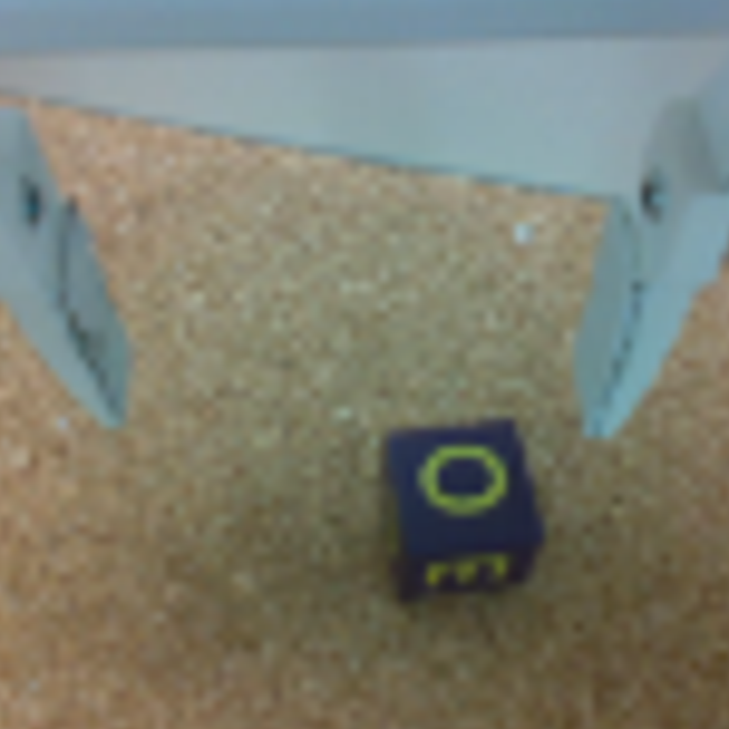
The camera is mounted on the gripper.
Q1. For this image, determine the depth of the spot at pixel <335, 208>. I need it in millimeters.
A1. 350 mm

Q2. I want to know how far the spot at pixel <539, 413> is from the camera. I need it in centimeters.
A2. 30.7 cm

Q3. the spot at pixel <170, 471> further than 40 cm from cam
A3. no

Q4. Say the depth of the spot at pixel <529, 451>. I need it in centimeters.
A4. 30.0 cm

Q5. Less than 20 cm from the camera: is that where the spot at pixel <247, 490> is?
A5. no

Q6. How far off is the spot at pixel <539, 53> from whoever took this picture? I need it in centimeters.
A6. 37.9 cm

